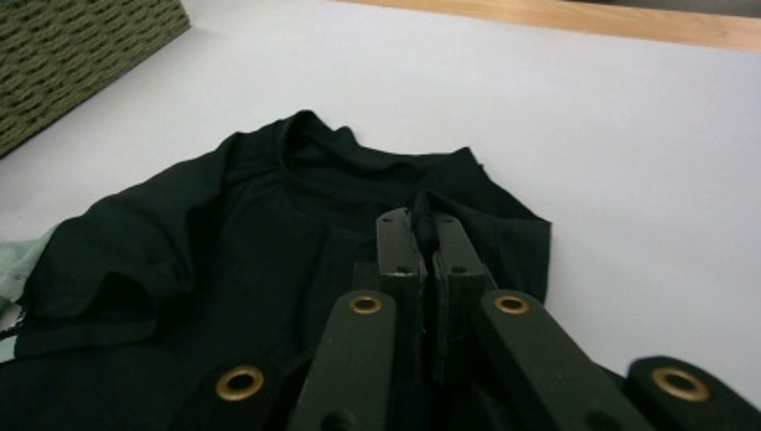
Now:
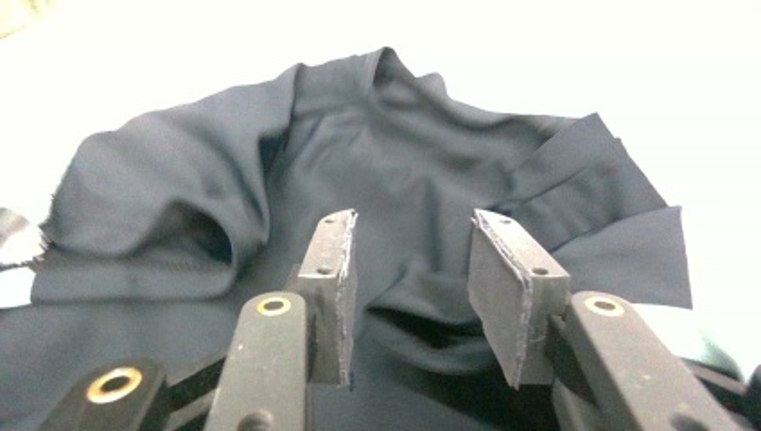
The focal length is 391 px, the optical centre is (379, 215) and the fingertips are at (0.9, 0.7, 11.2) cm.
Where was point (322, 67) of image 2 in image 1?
[255, 133]
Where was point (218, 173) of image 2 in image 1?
[154, 244]
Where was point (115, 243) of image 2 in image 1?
[73, 308]
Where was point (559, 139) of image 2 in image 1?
[434, 173]
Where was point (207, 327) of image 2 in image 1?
[143, 364]
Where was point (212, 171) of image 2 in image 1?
[150, 243]
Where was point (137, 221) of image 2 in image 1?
[87, 291]
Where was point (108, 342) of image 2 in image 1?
[72, 382]
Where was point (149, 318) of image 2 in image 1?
[100, 361]
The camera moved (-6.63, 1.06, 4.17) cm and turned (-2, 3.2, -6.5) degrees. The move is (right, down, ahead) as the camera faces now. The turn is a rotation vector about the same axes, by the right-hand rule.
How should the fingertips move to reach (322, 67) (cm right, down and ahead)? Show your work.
Same point in image 1: (255, 133)
Lens distortion: small
Without the rotation = (255, 133) rotated by (2, -3.2, 6.5) degrees = (241, 102)
Disparity in x = 241 - 322 = -81 px
Pixels from centre = 241 - 379 = -138 px
Depth = (focal length * move right - pixels from centre * move ahead) / disparity = (391 * (-6.63) - (-138) * 4.17) / (-81) = (-2592.33 - (-575.46)) / (-81) = -2016.87 / (-81) = 24.9 cm
Right of the camera = (x - centre x) * depth / focal length = (322 - 379) * 24.9 / 391 = -3.6 cm
Down from the camera = (y - centre y) * depth / focal length = (67 - 215) * 24.9 / 391 = -9.4 cm
From the fingertips = (right, down, depth) - fingertips = (-3.6, -9.4, 24.9) - (0.9, 0.7, 11.2) = (-4.5, -10.1, 13.7) cm
Between the fingers? no
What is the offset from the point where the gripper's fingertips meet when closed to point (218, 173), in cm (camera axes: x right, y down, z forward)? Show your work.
Same point in image 1: (154, 244)
Lens distortion: small
Without the rotation = (154, 244) rotated by (2, -3.2, 6.5) degrees = (123, 203)
Disparity in x = 123 - 218 = -95 px
Pixels from centre = 123 - 379 = -256 px
Depth = (focal length * move right - pixels from centre * move ahead) / disparity = (391 * (-6.63) - (-256) * 4.17) / (-95) = (-2592.33 - (-1067.52)) / (-95) = -1524.81 / (-95) = 16.1 cm
Right of the camera = (x - centre x) * depth / focal length = (218 - 379) * 16.1 / 391 = -6.6 cm
Down from the camera = (y - centre y) * depth / focal length = (173 - 215) * 16.1 / 391 = -1.7 cm
From the fingertips = (right, down, depth) - fingertips = (-6.6, -1.7, 16.1) - (0.9, 0.7, 11.2) = (-7.5, -2.4, 4.9) cm
Between the fingers? no
